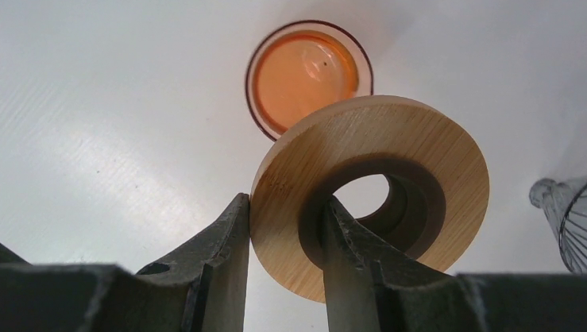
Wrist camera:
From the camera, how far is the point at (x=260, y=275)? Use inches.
Around 14.1 in.
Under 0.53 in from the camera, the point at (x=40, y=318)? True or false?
False.
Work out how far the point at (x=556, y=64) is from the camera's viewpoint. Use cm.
Around 32.7 cm.
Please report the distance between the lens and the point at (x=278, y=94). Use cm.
Around 31.3 cm.
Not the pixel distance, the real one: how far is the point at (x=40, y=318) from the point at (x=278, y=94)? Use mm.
Around 293 mm.
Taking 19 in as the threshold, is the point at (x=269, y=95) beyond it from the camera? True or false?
False.
